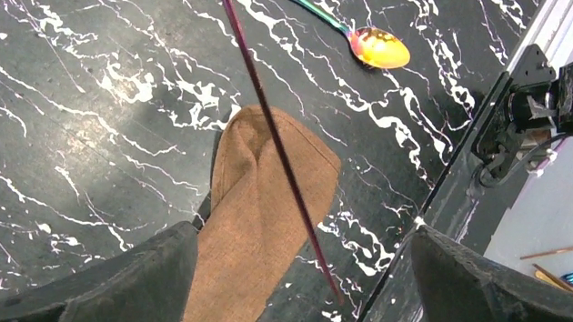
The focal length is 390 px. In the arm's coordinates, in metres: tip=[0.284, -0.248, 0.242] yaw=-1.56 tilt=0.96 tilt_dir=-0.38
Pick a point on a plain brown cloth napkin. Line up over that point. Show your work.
Plain brown cloth napkin: at (252, 236)
Spot straight below the gripper: (184, 198)
Error right in the picture ≈ 0.048 m
Error up in the picture ≈ -0.033 m
Picture right, in the arm's axes = (cos(yaw), sin(yaw)) = (cos(-1.56), sin(-1.56)) = (0.011, -1.000)
Picture up, in the arm's axes = (-sin(yaw), cos(yaw)) = (1.000, 0.011)
Move = error right × picture right + error up × picture up = 0.048 × (0.011, -1.000) + (-0.033) × (1.000, 0.011) = (-0.032, -0.048) m
Target = tip + move = (0.284, -0.248) + (-0.032, -0.048) = (0.252, -0.296) m
Distance to move = √((-0.032)² + (-0.048)²) = 0.058 m
Already lined up (within 0.02 m)? 0.058 ≥ 0.02, so no
